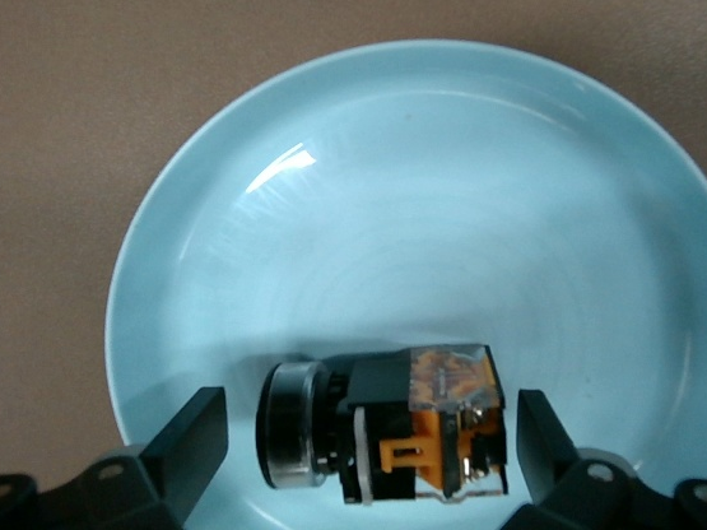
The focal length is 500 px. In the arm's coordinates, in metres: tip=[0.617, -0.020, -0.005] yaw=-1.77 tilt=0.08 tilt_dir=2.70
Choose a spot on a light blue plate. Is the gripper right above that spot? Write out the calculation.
Light blue plate: at (438, 173)
Where the gripper would land: (371, 416)
Gap right in the picture ≈ 0.022 m
Gap up in the picture ≈ 0.081 m
Picture right, in the arm's axes = (cos(yaw), sin(yaw)) = (cos(-1.77), sin(-1.77)) = (-0.198, -0.980)
Picture up, in the arm's axes = (-sin(yaw), cos(yaw)) = (0.980, -0.198)
Move = gap right * picture right + gap up * picture up = 0.022 * (-0.198, -0.980) + 0.081 * (0.980, -0.198) = (0.075, -0.038) m
New position = tip + move = (0.617, -0.020) + (0.075, -0.038) = (0.692, -0.058) m
Distance to move = sqrt(0.075^2 + (-0.038)^2) = 0.084 m
Lined up (within 0.02 m)? 0.084 >= 0.02, so no
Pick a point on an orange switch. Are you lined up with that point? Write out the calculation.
Orange switch: at (399, 422)
Where the gripper would land: (371, 416)
Gap right in the picture ≈ 0.011 m
Gap up in the picture ≈ 0.018 m
Picture right, in the arm's axes = (cos(yaw), sin(yaw)) = (cos(-1.77), sin(-1.77)) = (-0.198, -0.980)
Picture up, in the arm's axes = (-sin(yaw), cos(yaw)) = (0.980, -0.198)
Move = gap right * picture right + gap up * picture up = 0.011 * (-0.198, -0.980) + 0.018 * (0.980, -0.198) = (0.015, -0.014) m
New position = tip + move = (0.617, -0.020) + (0.015, -0.014) = (0.632, -0.034) m
Distance to move = sqrt(0.015^2 + (-0.014)^2) = 0.021 m
Lined up (within 0.02 m)? 0.021 >= 0.02, so no
